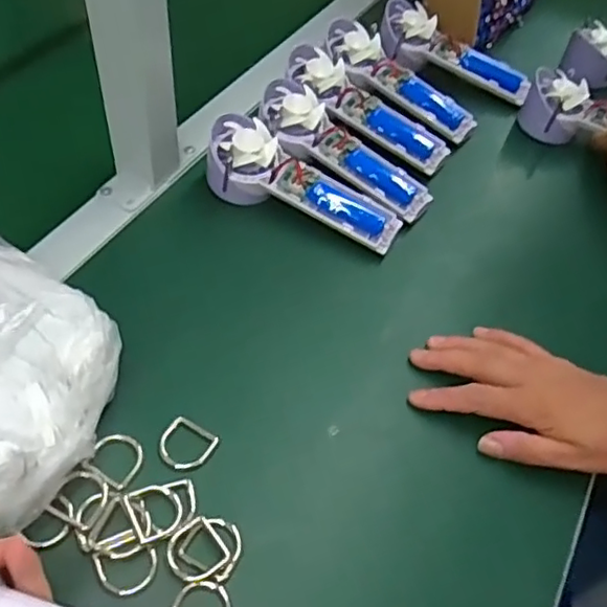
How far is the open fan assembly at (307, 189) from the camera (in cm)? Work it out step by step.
Edges: (207, 156), (402, 223)
Physical size ≈ 17.7 cm
Size in the image = √((402 − 207)² + (223 − 156)²) = 206 px
Focal length ≈ 650 px
Distance = focal length × physical size ÷ size in the image = 650 × 17.7 ÷ 206 = 55.8 cm
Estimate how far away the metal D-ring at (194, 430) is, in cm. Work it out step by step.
Edges: (162, 433), (208, 459)
Physical size ≈ 3.4 cm
Size in the image = √((208 − 162)² + (459 − 433)²) = 53 px
Distance = focal length × physical size ÷ size in the image = 650 × 3.4 ÷ 53 = 41.7 cm
